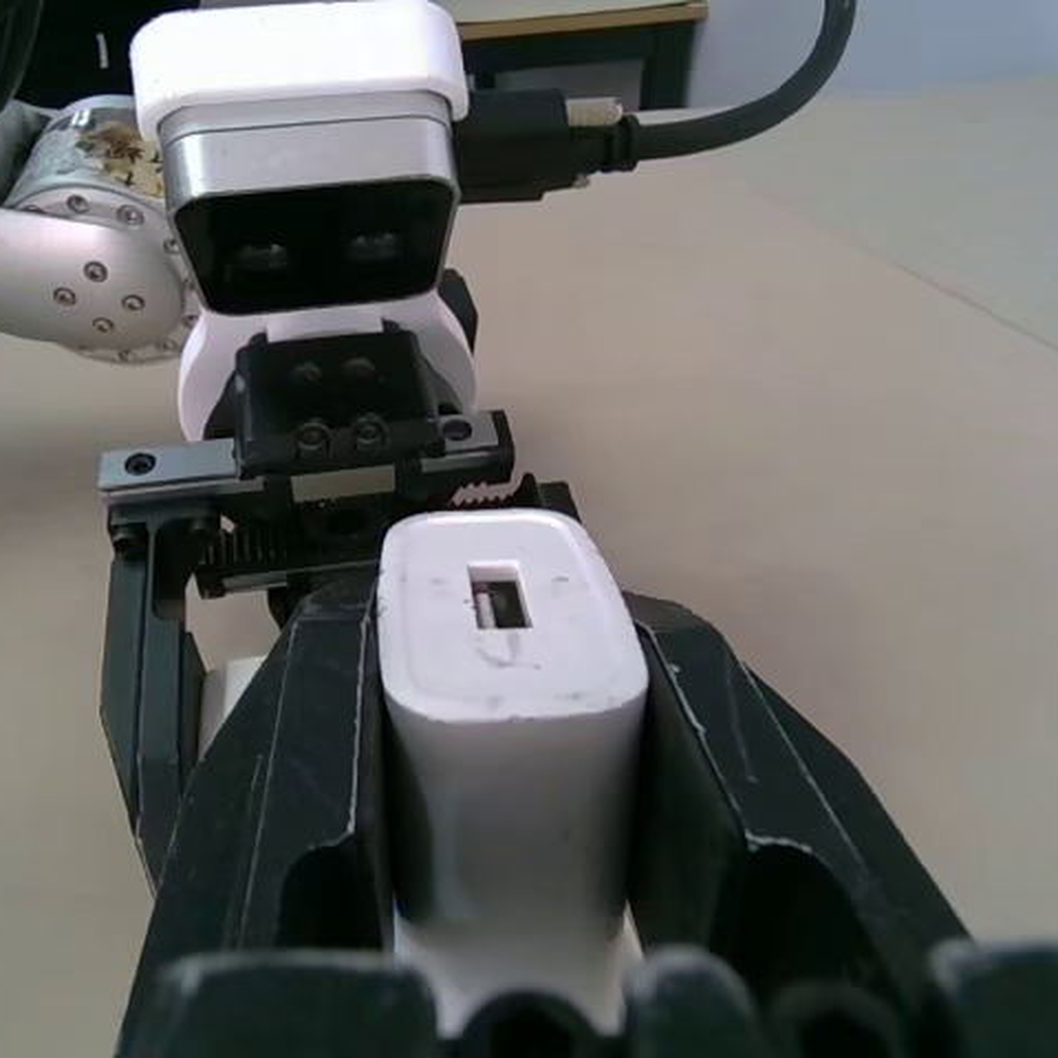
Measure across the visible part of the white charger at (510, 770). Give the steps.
Actual span ≈ 1.9 cm
Edges: (395, 776), (633, 765)
Span in pixels = √((633 − 395)² + (776 − 765)²) = 238 px
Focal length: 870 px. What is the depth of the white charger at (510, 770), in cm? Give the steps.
Depth = focal length × actual span / span in pixels = 870 × 1.9 / 238 = 6.9 cm
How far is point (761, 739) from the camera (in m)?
0.065
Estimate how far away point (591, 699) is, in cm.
6.8
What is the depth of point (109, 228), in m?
0.220
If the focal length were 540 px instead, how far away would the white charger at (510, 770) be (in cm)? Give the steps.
Depth = focal length × actual span / span in pixels = 540 × 1.9 / 238 = 4.3 cm
